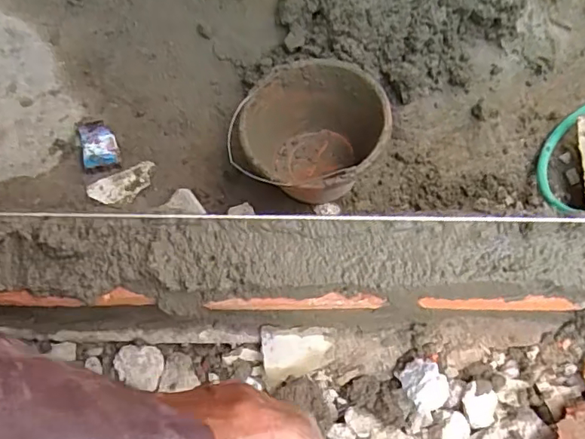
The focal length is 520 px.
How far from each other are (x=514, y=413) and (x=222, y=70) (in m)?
0.866

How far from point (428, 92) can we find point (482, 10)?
0.191 m

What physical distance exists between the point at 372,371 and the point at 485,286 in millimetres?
147

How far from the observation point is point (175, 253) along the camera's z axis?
418 mm

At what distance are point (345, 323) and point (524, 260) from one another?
16.4 centimetres

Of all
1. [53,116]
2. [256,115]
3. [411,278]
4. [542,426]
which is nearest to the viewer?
[411,278]

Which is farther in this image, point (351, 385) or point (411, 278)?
point (351, 385)

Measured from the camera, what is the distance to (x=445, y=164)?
3.268 feet

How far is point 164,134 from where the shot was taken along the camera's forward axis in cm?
105.7

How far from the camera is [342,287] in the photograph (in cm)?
40.8

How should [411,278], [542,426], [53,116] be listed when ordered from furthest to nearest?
[53,116] > [542,426] > [411,278]

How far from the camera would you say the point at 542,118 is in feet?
3.318

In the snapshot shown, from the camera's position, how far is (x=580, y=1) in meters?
1.072

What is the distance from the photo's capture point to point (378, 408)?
1.518ft

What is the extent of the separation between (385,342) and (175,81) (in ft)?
2.655

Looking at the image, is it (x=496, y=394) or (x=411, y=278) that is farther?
(x=496, y=394)

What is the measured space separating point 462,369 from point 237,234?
0.245 meters

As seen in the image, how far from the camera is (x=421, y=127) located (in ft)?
3.325

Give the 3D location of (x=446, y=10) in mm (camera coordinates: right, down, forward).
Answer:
(298, -395, 1025)

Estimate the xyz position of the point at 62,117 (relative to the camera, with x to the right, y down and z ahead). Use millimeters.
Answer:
(-453, -197, 1081)

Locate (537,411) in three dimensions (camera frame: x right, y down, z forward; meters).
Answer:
(0.227, 0.179, 0.460)

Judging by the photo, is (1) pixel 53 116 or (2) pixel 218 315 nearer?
(2) pixel 218 315

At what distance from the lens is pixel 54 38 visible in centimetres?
113.5
